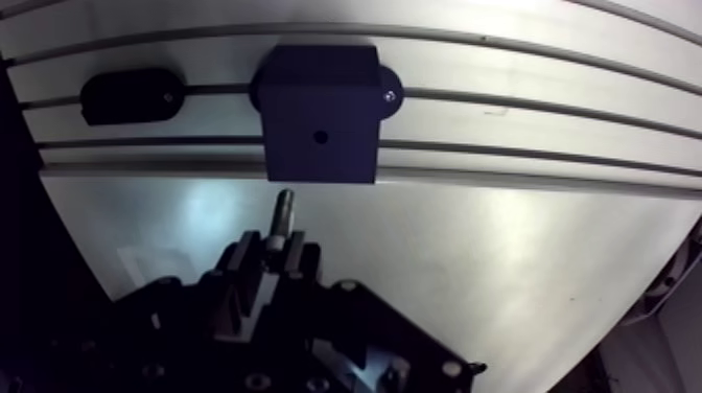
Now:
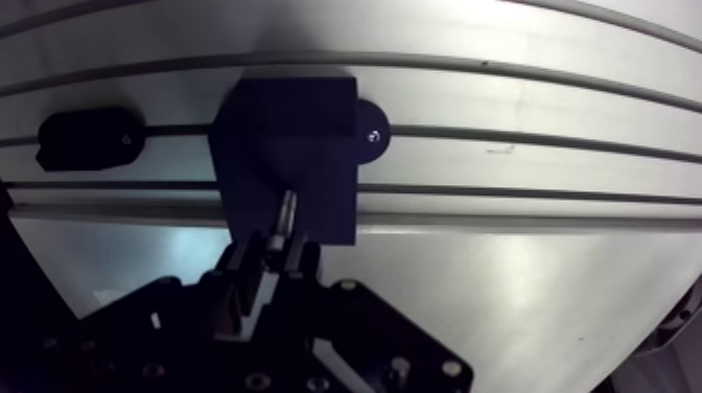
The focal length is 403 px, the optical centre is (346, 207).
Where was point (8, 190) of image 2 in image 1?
[40, 151]
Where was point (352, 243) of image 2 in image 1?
[372, 182]
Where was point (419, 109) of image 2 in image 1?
[427, 74]
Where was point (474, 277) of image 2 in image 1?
[473, 230]
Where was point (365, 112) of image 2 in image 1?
[382, 75]
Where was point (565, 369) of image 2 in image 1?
[558, 331]
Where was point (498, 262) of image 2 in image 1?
[495, 216]
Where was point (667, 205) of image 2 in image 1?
[647, 171]
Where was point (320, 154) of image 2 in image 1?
[350, 102]
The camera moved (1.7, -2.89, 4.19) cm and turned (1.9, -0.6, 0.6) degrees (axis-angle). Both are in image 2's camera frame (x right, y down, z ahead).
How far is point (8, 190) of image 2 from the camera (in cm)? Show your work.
In image 1: (40, 151)
Lens distortion: too large to triangulate
Estimated depth ≈ 30.3 cm
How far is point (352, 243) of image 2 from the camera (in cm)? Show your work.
In image 1: (372, 182)
Lens distortion: small
Without the rotation = (372, 182) rotated by (-1.9, 0.6, -0.6) degrees = (376, 195)
Parallax in y = 195 − 243 = -48 px
Pixels from centre = 195 − 207 = -12 px
Depth = (focal length × move down − pixels from centre × move ahead) / parallax = (403 × (-2.89) − (-12) × 4.19) / (-48) = (-1164.67 − (-50.28)) / (-48) = -1114.39 / (-48) = 23.2 cm
